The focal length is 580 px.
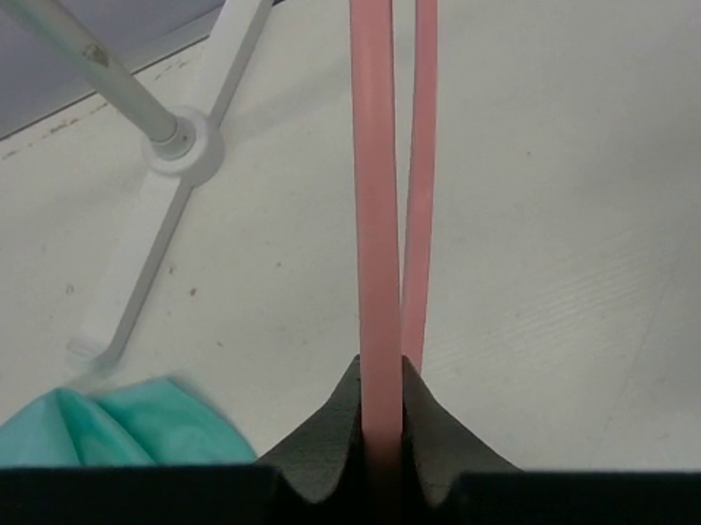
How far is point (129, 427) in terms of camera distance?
42.9cm

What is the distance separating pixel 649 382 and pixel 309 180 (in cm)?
28.4

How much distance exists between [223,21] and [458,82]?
202 millimetres

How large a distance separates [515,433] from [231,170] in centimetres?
29.6

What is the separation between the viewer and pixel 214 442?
41.4cm

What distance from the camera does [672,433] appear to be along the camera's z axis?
349 millimetres

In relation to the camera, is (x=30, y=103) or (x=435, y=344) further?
(x=30, y=103)

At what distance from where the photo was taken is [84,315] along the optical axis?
1.547 feet

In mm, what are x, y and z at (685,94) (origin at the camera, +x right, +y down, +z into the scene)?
(243, -122, 405)

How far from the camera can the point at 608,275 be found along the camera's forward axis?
385 mm

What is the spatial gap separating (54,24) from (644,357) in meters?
0.401

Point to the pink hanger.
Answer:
(378, 149)

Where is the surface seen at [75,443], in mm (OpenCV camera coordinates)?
(-193, 128, 410)

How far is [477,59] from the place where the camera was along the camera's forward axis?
1.478 ft

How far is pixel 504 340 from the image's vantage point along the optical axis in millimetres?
390

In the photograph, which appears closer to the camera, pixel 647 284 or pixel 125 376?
pixel 647 284

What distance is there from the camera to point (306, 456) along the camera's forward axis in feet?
0.282

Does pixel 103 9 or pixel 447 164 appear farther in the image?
pixel 103 9
